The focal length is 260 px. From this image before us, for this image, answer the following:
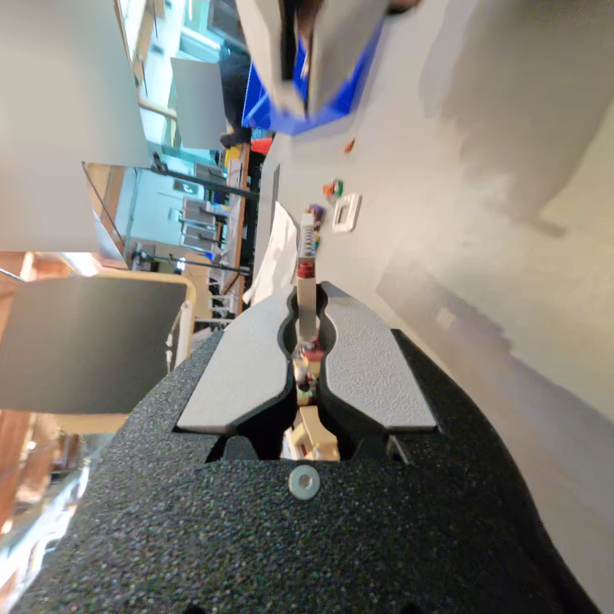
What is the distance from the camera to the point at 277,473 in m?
0.051

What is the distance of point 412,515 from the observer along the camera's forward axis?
45 mm

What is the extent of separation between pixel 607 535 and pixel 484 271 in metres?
0.123

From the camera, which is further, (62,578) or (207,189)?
(207,189)

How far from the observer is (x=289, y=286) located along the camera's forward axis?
0.404 ft

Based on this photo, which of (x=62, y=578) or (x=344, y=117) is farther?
(x=344, y=117)

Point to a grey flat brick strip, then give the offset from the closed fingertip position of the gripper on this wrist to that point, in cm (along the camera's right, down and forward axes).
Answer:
[306, 309], offset (0.0, 1.1, -2.9)

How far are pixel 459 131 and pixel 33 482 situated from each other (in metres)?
7.301

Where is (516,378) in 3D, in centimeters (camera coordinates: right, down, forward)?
(10.8, 3.7, 13.3)

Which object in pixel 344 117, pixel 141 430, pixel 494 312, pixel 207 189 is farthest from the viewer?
pixel 207 189

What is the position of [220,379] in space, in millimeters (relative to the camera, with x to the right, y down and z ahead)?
(-25, 21, 75)

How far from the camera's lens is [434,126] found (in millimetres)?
200

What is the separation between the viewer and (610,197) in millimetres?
110

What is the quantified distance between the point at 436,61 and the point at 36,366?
81.9cm

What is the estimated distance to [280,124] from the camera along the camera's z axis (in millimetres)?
460

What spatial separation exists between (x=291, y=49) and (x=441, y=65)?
6.91 inches

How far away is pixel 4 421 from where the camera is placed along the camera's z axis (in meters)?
3.876

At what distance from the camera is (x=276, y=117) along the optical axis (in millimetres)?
420
